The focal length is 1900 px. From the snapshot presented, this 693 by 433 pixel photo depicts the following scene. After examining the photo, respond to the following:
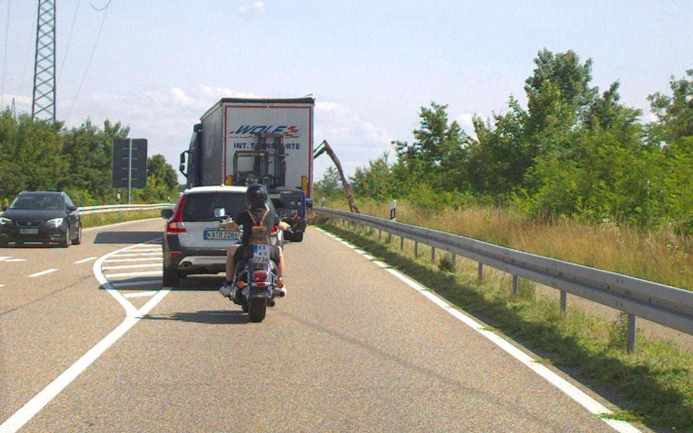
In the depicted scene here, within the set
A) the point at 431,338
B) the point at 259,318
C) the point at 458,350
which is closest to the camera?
the point at 458,350

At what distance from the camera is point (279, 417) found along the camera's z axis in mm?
12347

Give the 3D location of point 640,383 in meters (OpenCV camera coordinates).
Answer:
(2.17, 1.23, 14.05)

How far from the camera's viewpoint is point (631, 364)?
598 inches

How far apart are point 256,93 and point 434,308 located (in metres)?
29.1

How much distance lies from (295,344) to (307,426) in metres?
6.00

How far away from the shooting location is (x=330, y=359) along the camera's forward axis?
1652cm

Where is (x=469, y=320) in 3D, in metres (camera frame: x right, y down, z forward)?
(1.39, 1.17, 21.56)

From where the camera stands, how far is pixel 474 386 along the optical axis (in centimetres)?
1437

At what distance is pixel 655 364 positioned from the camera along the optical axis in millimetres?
15016

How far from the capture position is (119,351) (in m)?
17.1

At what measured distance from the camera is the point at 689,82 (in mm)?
69201

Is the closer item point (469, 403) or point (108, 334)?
point (469, 403)

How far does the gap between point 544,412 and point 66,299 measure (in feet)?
42.8

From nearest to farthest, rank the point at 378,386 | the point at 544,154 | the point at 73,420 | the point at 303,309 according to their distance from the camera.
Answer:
the point at 73,420, the point at 378,386, the point at 303,309, the point at 544,154

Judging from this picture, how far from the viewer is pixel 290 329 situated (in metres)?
19.9

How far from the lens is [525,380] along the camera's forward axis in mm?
14716

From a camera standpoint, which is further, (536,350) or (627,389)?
(536,350)

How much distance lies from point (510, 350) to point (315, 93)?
1394 inches

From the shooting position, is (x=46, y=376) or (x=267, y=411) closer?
(x=267, y=411)

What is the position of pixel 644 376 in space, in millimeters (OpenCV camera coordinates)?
(2226, 1193, 14227)

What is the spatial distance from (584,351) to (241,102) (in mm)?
35627

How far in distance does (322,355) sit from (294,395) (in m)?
3.15
